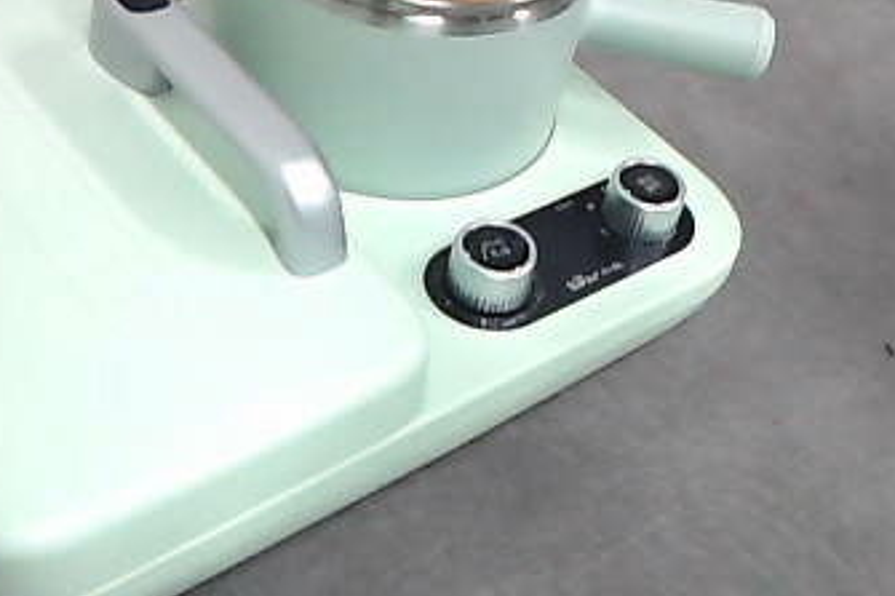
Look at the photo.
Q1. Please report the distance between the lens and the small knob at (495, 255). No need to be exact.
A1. About 47 centimetres.

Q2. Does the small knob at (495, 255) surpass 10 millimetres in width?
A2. Yes.

